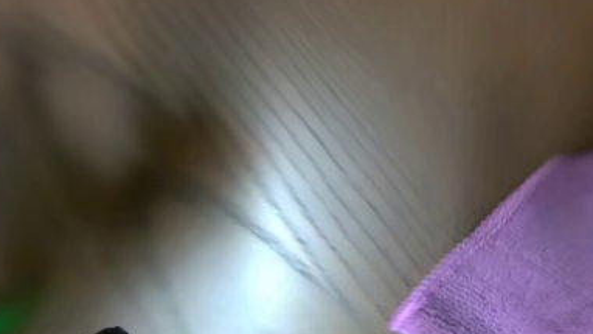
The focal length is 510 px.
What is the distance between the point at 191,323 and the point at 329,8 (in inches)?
6.41

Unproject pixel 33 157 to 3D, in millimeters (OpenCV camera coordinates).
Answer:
(-136, -5, 286)

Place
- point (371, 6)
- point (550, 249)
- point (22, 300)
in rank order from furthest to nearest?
point (22, 300)
point (371, 6)
point (550, 249)

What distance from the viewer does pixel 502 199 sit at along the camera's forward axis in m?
0.195

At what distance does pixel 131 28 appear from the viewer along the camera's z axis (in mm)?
260

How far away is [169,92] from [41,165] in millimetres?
86

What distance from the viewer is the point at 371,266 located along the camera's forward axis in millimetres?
217

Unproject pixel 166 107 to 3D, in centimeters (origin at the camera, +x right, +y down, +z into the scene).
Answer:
(-6.1, -2.8, 25.4)

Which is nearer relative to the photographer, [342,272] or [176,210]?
[342,272]

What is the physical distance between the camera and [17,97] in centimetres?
28.9

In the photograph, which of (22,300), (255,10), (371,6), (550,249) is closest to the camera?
(550,249)

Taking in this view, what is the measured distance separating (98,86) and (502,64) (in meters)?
0.195

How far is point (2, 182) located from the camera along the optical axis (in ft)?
0.968

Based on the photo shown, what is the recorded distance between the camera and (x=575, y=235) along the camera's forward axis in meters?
0.185

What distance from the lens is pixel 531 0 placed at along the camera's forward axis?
7.44 inches

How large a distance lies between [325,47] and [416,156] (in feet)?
0.205

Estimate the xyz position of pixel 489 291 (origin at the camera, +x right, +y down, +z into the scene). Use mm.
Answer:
(79, 51, 197)

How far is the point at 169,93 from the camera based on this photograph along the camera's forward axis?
0.831 ft

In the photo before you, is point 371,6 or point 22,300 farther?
point 22,300

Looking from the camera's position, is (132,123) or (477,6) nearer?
(477,6)

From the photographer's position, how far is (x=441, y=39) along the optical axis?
20.3 cm

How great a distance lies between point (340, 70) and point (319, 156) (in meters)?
0.039

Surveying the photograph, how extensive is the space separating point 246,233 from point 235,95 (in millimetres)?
64
